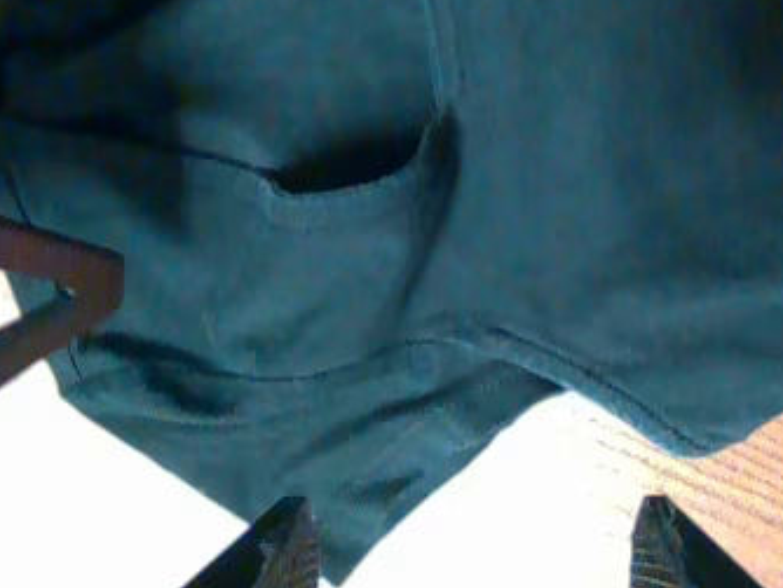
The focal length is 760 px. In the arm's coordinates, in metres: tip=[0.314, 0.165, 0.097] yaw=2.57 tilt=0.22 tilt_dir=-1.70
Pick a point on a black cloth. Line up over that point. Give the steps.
Black cloth: pixel (702, 139)
Spot straight below the gripper: (513, 330)
Error right in the image ≈ 0.043 m
Error up in the image ≈ 0.048 m
Image right, in the arm's axes = (cos(yaw), sin(yaw)) = (cos(2.57), sin(2.57)) = (-0.841, 0.541)
Image up, in the arm's axes = (-sin(yaw), cos(yaw)) = (-0.541, -0.841)
Move = error right * image right + error up * image up = 0.043 * (-0.841, 0.541) + 0.048 * (-0.541, -0.841) = (-0.062, -0.017) m
New position = tip + move = (0.314, 0.165) + (-0.062, -0.017) = (0.252, 0.148) m
Length of the move = sqrt((-0.062)^2 + (-0.017)^2) = 0.064 m
Lined up to begin with (within 0.02 m)? 0.064 >= 0.02, so no
